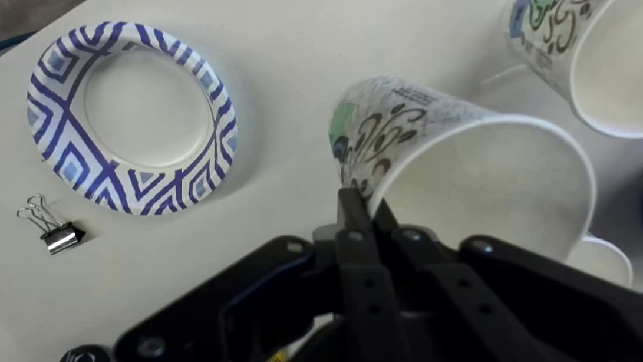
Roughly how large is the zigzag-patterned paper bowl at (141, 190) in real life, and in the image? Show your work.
Real size ≈ 14.7 cm
Opposite edges: (36, 67), (228, 169)
Apparent size = √((228 - 36)² + (169 - 67)²) = 217 px
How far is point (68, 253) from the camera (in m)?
0.416
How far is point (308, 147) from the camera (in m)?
0.358
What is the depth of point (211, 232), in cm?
40.2
